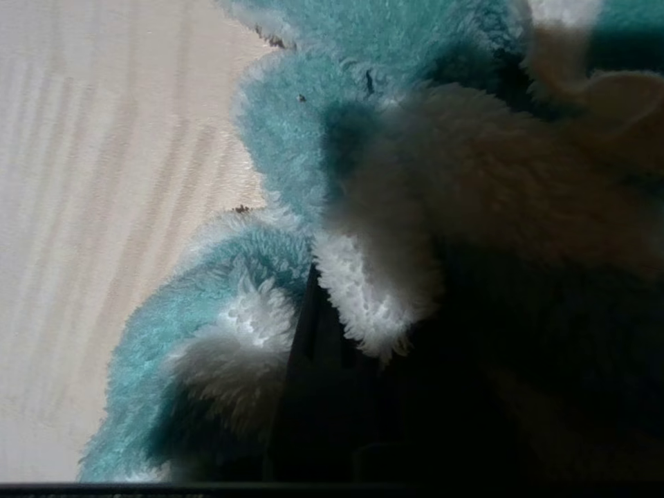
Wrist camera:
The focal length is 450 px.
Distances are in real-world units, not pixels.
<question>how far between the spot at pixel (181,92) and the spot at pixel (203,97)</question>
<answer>7mm</answer>
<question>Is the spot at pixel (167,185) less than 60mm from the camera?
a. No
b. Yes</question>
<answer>a. No</answer>
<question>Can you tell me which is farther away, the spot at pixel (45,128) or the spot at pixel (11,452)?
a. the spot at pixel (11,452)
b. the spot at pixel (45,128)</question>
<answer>a. the spot at pixel (11,452)</answer>
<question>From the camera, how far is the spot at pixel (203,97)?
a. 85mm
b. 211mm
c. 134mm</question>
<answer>c. 134mm</answer>
